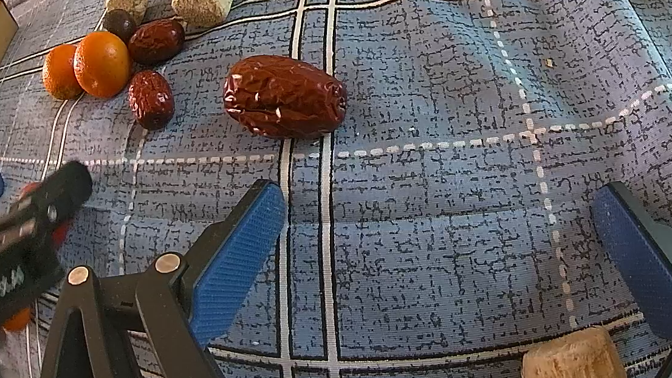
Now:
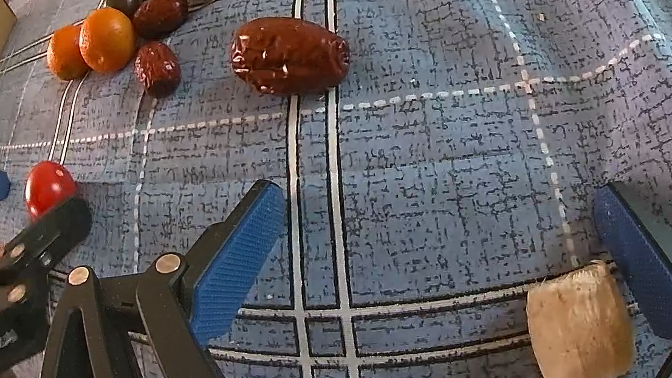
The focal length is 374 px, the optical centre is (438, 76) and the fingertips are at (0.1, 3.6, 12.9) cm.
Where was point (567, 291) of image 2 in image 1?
[564, 360]
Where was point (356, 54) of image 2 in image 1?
[354, 98]
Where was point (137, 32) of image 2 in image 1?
[132, 58]
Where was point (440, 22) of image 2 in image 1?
[442, 66]
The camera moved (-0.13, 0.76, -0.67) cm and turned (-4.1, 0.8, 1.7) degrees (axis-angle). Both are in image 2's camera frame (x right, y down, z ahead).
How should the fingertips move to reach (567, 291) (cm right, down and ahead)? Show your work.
Match in image 1: (564, 360)
Lens distortion: too large to triangulate
Depth by eye ≈ 8.0 cm
Right of the camera ≈ 3.3 cm
Down from the camera ≈ 5.5 cm
From the fingertips = (right, down, depth) − fingertips = (3.3, 5.5, 8.0) − (0.1, 3.6, 12.9) = (3.2, 1.9, -4.9) cm
Between the fingers? no
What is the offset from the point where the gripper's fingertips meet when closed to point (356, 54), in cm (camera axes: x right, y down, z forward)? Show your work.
Match in image 1: (354, 98)
Lens distortion: small
Corrected for the turn = (354, 98) rotated by (4.1, -0.8, -1.7) degrees = (349, 74)
Disparity in y = 74 − 54 = 20 px
Pixels from centre = 74 − 76 = -2 px
Depth = (focal length × move down − pixels from centre × move ahead) ÷ disparity = (374 × 0.76 − (-2) × (-0.67)) ÷ 20 = (284.24 − 1.34) ÷ 20 = 282.9 ÷ 20 = 14.1 cm
Right of the camera = (x − centre x) × depth ÷ focal length = (356 − 438) × 14.1 ÷ 374 = -3.1 cm
Down from the camera = (y − centre y) × depth ÷ focal length = (54 − 76) × 14.1 ÷ 374 = -0.8 cm
From the fingertips = (right, down, depth) − fingertips = (-3.1, -0.8, 14.1) − (0.1, 3.6, 12.9) = (-3.2, -4.4, 1.2) cm
Between the fingers? no
